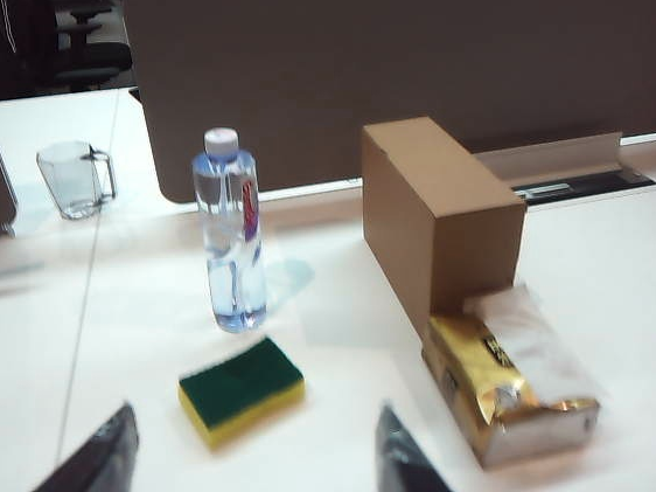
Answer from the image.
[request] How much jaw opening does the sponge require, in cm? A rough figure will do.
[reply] 7 centimeters
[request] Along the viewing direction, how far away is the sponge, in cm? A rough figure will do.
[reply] 50 centimeters
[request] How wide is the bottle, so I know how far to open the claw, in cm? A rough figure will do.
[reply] 6 centimeters
